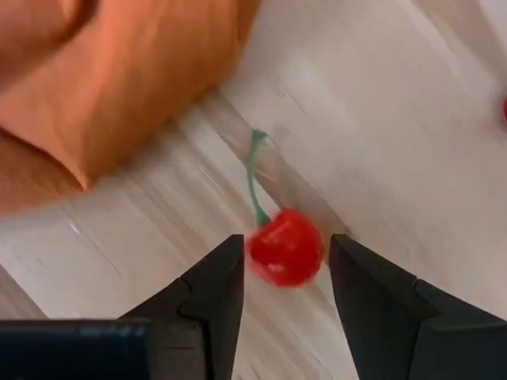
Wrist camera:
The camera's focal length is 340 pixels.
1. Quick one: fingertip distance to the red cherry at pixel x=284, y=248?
0.003 metres.
